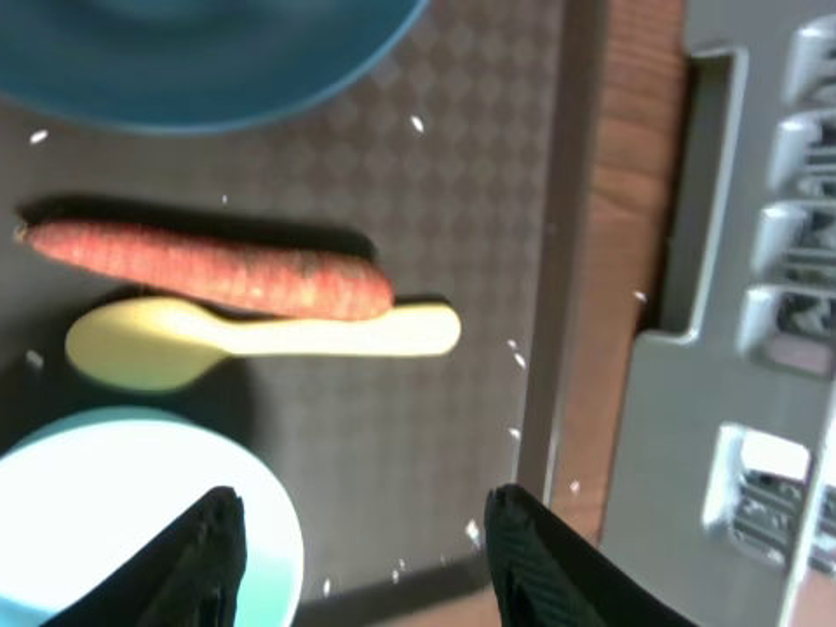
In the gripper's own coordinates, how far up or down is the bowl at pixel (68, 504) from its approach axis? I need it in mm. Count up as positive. -77
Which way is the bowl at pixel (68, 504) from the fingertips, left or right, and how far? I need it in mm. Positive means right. -104
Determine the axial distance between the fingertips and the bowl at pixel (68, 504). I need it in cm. 8.0
